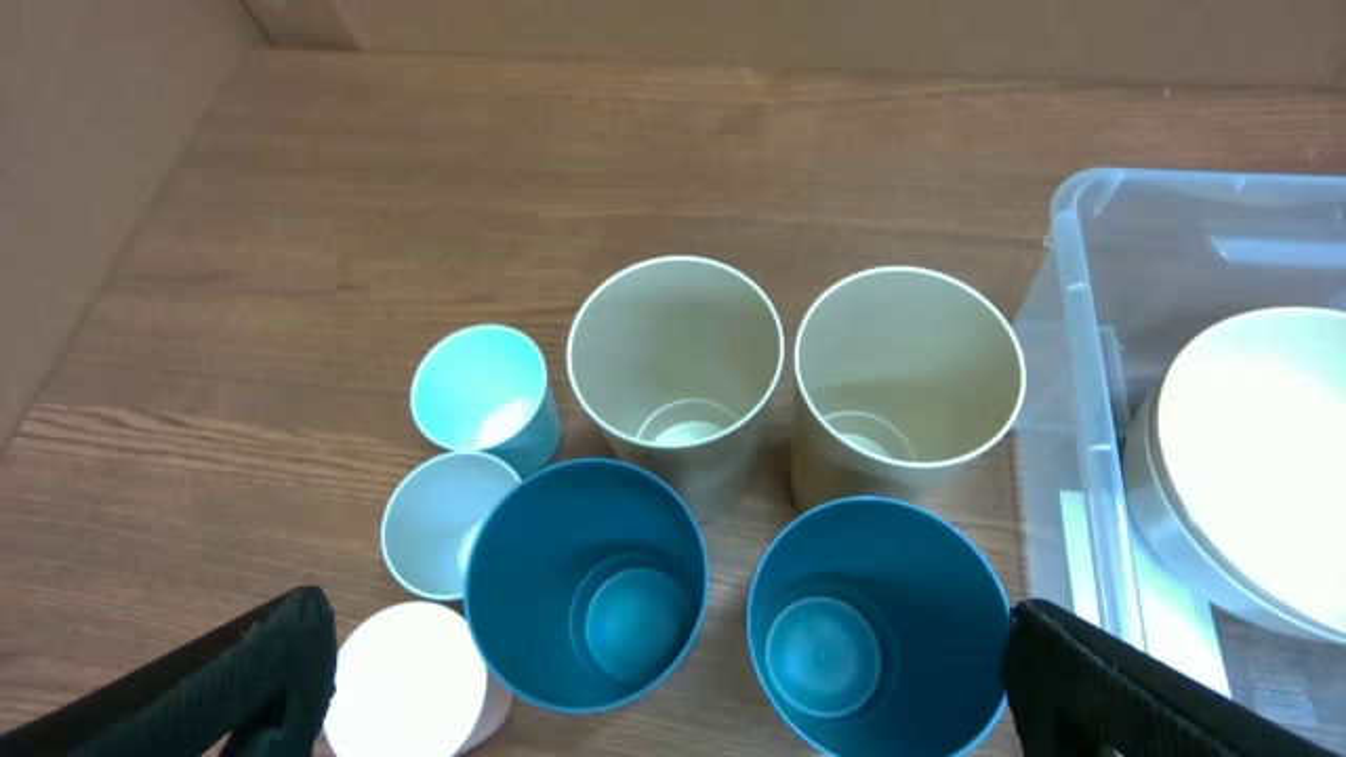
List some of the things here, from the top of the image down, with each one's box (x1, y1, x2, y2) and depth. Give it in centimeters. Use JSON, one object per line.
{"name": "clear plastic bin", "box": [1016, 168, 1346, 753], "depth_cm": 38.8}
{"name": "beige cup", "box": [568, 257, 784, 521], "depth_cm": 38.8}
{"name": "beige cup", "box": [791, 267, 1026, 509], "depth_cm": 36.7}
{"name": "white bowl", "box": [1125, 307, 1346, 643], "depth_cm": 33.4}
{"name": "light blue cup", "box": [410, 324, 562, 475], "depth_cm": 41.8}
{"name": "white cup", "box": [381, 452, 519, 601], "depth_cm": 38.0}
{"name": "blue cup", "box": [465, 458, 709, 715], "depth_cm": 37.0}
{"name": "blue cup", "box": [749, 496, 1010, 757], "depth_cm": 35.3}
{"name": "white cup", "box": [324, 601, 513, 757], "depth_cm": 30.8}

